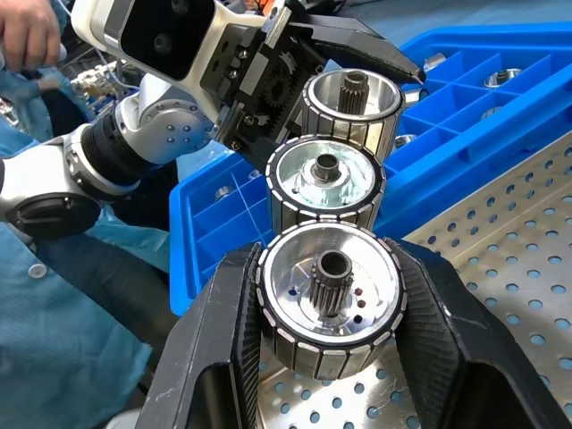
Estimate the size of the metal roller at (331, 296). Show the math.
Physical span: about 3.8 cm
Opposite edges: (320, 222), (344, 377)
Span in the image = sqrt((344 - 320)^2 + (377 - 222)^2) = 157 px
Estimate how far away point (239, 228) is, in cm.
32.7
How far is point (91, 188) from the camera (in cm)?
28.5
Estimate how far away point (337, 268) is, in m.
0.08
